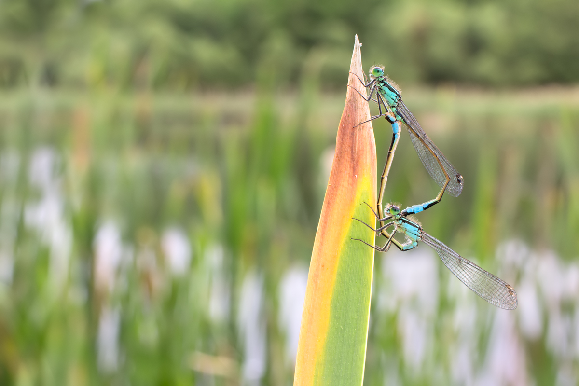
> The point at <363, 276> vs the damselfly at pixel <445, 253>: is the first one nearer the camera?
yes
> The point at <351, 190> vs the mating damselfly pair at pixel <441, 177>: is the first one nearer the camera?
yes
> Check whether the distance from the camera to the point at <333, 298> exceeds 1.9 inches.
yes
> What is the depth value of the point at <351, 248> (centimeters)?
6.4
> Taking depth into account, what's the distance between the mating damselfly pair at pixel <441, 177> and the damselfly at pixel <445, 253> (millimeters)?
13
